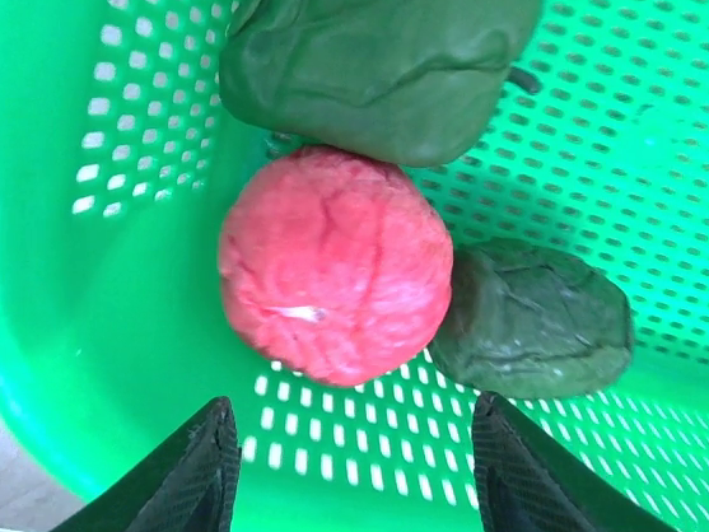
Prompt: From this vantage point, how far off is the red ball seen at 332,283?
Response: 0.129 meters

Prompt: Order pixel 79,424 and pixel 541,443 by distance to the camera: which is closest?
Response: Pixel 541,443

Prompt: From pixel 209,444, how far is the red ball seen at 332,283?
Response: 0.055 meters

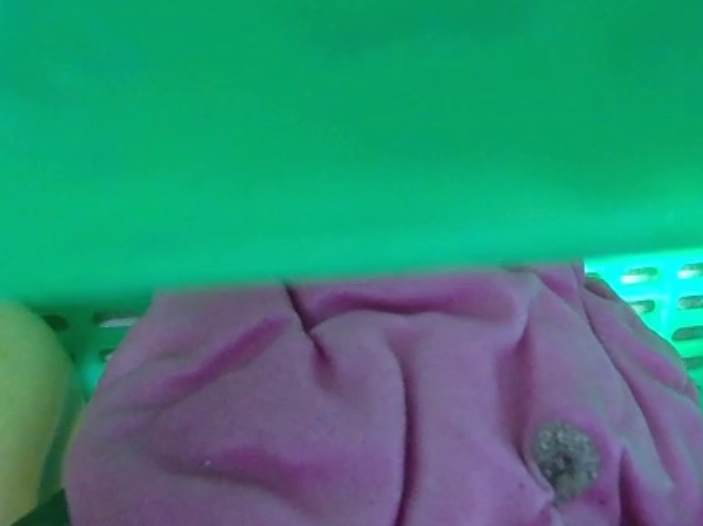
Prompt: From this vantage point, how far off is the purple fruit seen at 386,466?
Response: 0.070 meters

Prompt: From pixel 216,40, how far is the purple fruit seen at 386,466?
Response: 0.069 meters

